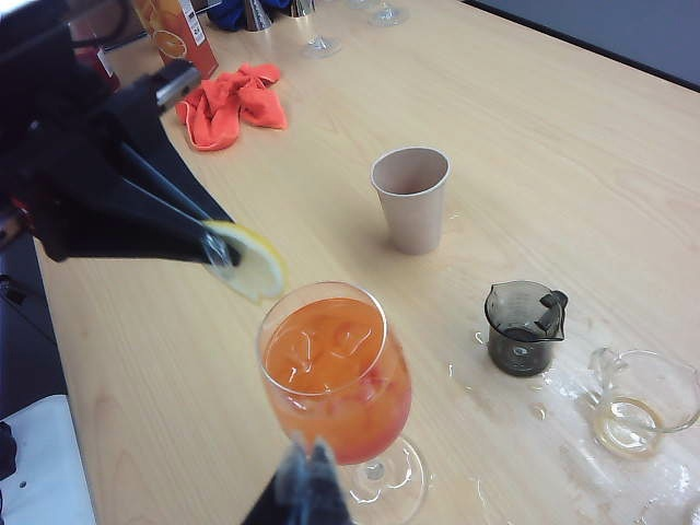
How far back from the lens is the goblet at (334, 373)? 24.1 cm
How far does the spot at (235, 258) lie from the point of view of this shot? 22.1 cm
How long would a straight line from the spot at (595, 166) to the goblet at (334, 373) be? 46.3 cm
does the spot at (571, 213) exceed 30 cm in distance from the camera Yep
Which one is more distant from the lens: the spot at (595, 166) or the spot at (244, 233)? The spot at (595, 166)
Does the camera see the spot at (132, 158) from a shorter distance than the spot at (154, 26)? Yep
Find the distance between the lemon slice at (253, 261) and the camera. 21.8 cm
